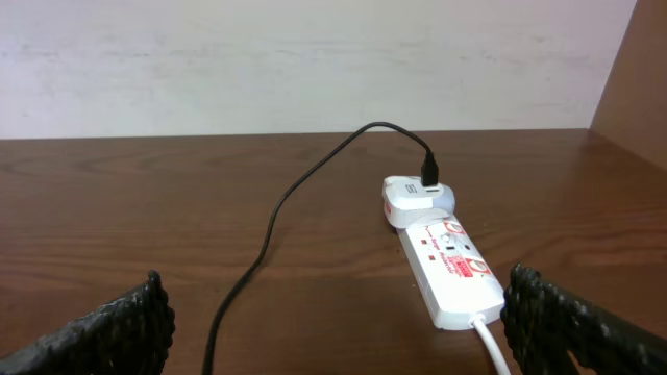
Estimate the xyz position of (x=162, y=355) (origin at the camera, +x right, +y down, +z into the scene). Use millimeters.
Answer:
(-46, 46, 91)

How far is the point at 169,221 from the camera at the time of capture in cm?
39.2

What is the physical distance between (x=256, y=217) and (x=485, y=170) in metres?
0.333

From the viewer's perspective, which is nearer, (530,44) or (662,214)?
(662,214)

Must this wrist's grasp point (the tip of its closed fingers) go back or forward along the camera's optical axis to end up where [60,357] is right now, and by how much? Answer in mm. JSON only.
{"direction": "back", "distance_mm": 33}

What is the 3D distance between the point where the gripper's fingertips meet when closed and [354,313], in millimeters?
203

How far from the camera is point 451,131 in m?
0.617

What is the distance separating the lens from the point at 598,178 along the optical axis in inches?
18.70

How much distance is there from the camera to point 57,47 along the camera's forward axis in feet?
1.690

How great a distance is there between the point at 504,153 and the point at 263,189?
0.385 m

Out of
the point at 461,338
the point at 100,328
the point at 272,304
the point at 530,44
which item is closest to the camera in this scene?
the point at 100,328

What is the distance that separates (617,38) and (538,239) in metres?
0.447

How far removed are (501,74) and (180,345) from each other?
2.015 feet

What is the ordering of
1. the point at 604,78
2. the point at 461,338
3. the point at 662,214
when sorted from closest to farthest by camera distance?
the point at 461,338, the point at 662,214, the point at 604,78

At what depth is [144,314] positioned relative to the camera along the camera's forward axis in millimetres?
83

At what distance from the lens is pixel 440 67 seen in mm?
571

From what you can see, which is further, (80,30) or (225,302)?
(80,30)

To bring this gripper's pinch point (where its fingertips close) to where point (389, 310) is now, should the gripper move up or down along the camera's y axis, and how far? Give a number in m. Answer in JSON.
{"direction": "down", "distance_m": 0.071}

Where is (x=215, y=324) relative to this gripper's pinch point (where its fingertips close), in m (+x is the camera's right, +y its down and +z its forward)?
(-0.093, 0.078, 0.179)

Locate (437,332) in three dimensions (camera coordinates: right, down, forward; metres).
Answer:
(0.085, 0.117, 0.267)

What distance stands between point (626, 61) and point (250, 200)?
2.129 ft

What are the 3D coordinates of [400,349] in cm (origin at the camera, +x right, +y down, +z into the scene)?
(5.3, 12.4, 25.6)

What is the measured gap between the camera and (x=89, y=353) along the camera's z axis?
0.217 ft

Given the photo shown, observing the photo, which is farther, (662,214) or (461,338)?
(662,214)

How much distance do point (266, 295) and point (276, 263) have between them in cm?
4.1

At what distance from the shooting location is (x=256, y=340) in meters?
0.262

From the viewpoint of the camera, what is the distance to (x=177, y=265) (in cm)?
33.3
